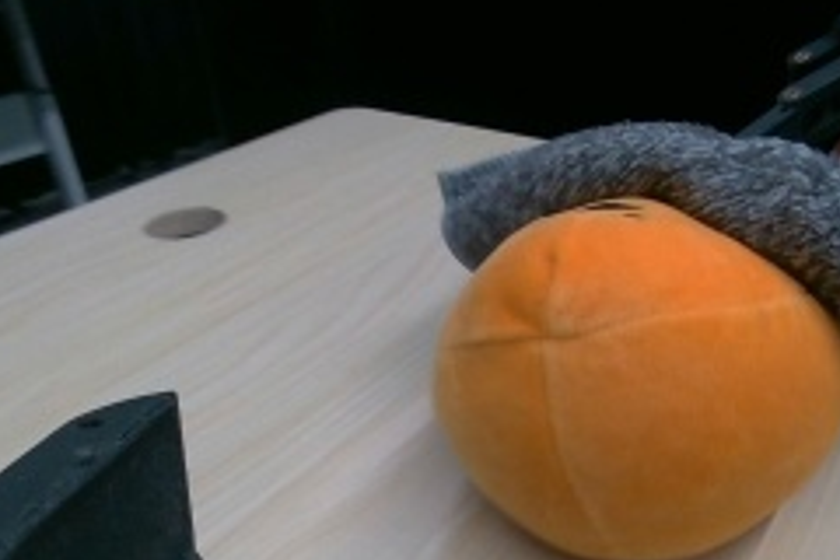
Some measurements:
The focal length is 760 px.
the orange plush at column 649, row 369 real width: 107 mm
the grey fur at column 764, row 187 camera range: 209 mm
